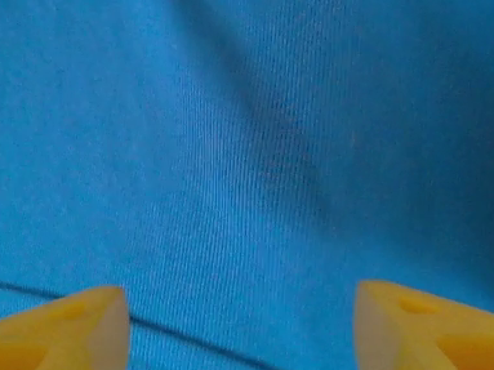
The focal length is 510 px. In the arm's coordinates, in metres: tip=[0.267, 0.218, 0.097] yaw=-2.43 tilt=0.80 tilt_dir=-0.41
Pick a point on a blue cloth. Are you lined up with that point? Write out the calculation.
Blue cloth: at (203, 41)
Where the gripper would land, going straight down: (343, 280)
Offset right in the image ≈ -0.049 m
Offset up in the image ≈ 0.091 m
Image right, in the arm's axes = (cos(yaw), sin(yaw)) = (cos(-2.43), sin(-2.43)) = (-0.757, -0.653)
Image up, in the arm's axes = (-sin(yaw), cos(yaw)) = (0.653, -0.757)
Move = offset right × image right + offset up × image up = -0.049 × (-0.757, -0.653) + 0.091 × (0.653, -0.757) = (0.097, -0.037) m
New position = tip + move = (0.267, 0.218) + (0.097, -0.037) = (0.364, 0.181) m
Distance to move = √(0.097² + (-0.037)²) = 0.104 m
Lined up (within 0.02 m)? 0.104 ≥ 0.02, so no
